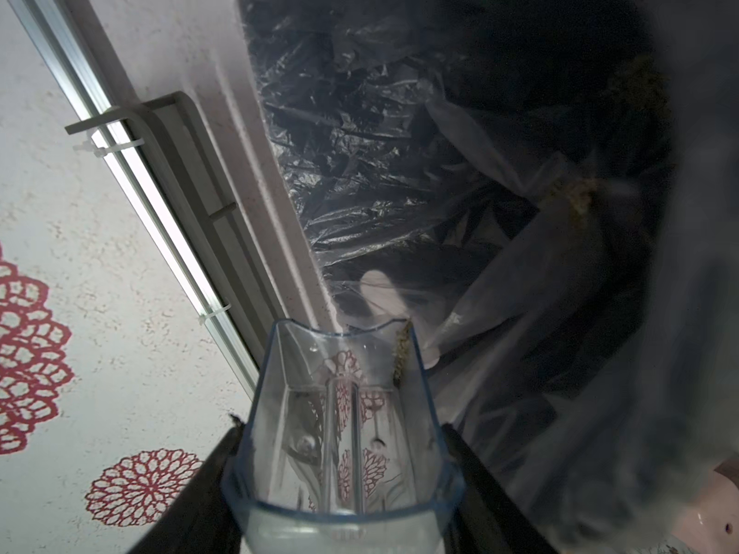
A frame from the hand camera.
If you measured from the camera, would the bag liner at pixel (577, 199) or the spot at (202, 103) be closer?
bag liner at pixel (577, 199)
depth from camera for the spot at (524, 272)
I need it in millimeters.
155
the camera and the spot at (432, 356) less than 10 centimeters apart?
No.
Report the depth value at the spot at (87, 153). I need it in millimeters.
280
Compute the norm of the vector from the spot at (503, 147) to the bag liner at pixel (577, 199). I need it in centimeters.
5.6
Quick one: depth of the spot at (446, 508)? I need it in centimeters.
7.6
